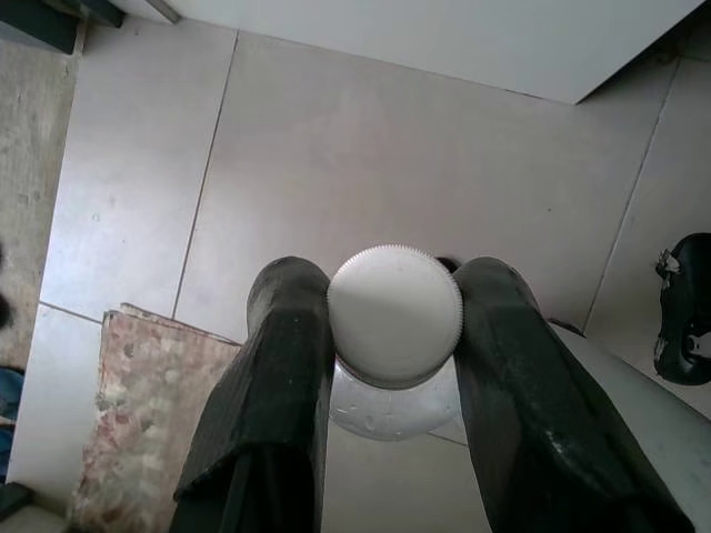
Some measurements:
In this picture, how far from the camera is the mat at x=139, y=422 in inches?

Its depth is about 29.3 inches.

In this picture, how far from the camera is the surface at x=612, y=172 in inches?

Its depth is about 24.1 inches.

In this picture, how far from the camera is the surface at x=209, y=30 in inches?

Its depth is about 26.1 inches.

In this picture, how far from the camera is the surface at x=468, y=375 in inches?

Its depth is about 3.1 inches.

